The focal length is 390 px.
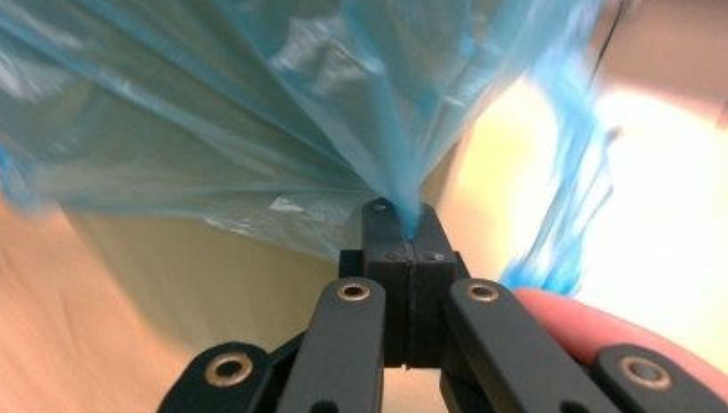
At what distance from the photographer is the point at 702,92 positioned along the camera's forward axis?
1264 mm

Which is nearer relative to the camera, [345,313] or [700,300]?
[345,313]

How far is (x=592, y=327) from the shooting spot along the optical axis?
67mm

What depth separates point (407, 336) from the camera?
0.083 metres

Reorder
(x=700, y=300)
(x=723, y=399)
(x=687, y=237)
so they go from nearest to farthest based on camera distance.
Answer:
(x=723, y=399)
(x=700, y=300)
(x=687, y=237)

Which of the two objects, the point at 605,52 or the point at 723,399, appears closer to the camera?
the point at 723,399

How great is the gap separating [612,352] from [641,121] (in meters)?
0.421

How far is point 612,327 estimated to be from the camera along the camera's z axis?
0.218 feet

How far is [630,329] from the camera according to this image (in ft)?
0.216

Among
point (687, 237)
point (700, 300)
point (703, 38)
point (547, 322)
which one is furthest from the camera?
point (703, 38)

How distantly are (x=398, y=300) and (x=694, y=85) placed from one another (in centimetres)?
164.6

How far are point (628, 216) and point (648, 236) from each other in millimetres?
20

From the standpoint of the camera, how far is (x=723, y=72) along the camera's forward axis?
121.3 cm

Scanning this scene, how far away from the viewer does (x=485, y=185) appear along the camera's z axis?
287mm

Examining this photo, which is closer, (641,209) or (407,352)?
(407,352)

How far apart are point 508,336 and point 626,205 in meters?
0.269

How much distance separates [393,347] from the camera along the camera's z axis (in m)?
0.083

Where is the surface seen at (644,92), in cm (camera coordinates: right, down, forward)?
(96.8, -39.3, 133.6)

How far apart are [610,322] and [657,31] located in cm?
158.4

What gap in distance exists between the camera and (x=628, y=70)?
1328mm

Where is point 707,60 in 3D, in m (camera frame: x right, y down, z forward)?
(1.076, -0.459, 1.217)

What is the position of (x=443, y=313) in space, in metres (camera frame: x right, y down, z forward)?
(0.016, 0.021, 0.078)

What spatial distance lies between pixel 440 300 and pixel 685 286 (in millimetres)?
213
